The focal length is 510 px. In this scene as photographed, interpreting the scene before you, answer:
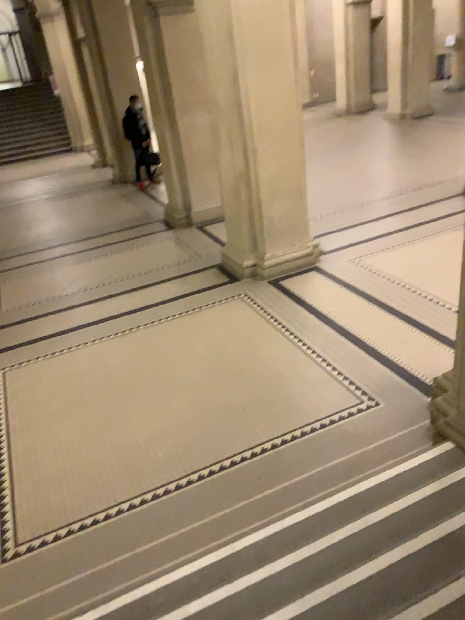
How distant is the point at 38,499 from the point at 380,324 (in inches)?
126

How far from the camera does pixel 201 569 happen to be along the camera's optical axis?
264 centimetres

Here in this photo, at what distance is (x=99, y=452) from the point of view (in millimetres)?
3750

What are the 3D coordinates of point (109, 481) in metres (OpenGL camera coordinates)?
(-0.83, -1.21, -3.48)

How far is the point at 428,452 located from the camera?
3238 mm

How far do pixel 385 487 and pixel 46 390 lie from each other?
10.0ft

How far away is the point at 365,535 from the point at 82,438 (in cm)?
230

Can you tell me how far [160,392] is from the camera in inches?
172

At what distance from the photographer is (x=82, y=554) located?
9.78ft

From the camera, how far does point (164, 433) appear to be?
3.88m

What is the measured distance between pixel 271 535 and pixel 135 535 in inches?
34.0

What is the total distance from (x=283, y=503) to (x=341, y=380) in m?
1.35

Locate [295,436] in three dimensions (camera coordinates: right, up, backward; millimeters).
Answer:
(460, -953, -3680)

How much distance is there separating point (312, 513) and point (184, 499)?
900mm

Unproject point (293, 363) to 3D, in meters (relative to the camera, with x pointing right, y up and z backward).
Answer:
(0.54, -0.53, -4.50)

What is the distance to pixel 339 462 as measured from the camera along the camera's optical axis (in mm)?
3393

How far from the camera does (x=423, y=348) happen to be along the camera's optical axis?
4.40m

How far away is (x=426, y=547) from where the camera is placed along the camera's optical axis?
222cm
